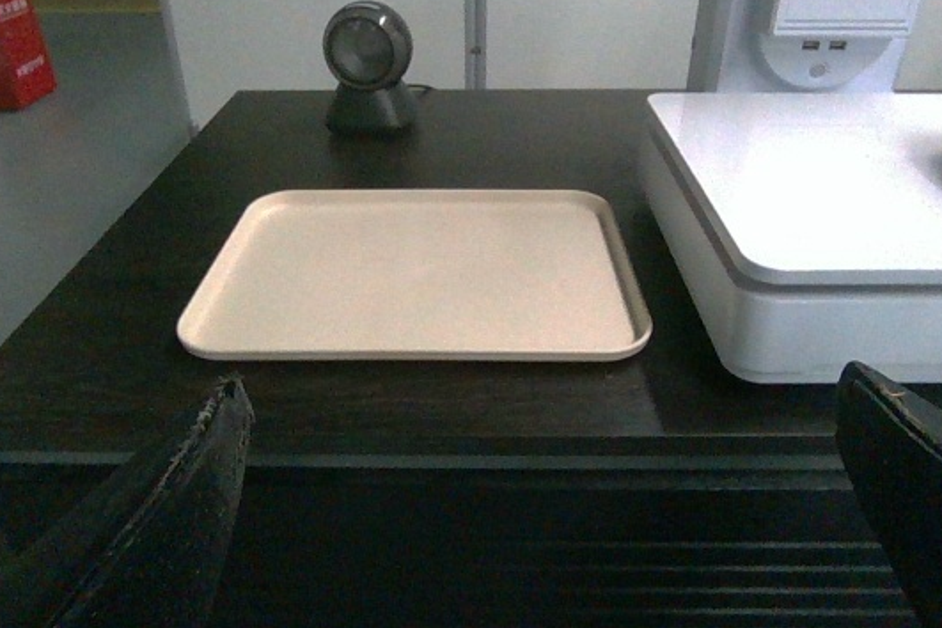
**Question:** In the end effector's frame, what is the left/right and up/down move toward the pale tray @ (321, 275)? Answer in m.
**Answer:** 0.119 metres to the left, 0.213 metres down

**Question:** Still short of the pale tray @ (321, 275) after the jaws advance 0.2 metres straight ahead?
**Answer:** Yes

